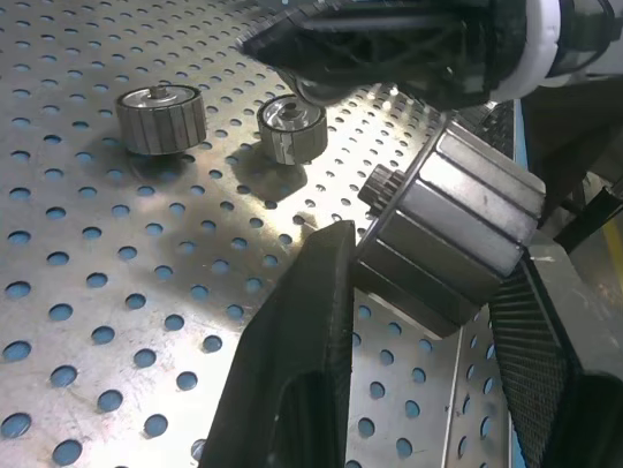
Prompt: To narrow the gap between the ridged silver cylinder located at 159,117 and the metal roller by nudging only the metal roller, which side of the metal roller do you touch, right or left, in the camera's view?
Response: right

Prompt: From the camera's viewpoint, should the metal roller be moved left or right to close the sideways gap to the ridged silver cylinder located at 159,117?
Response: left

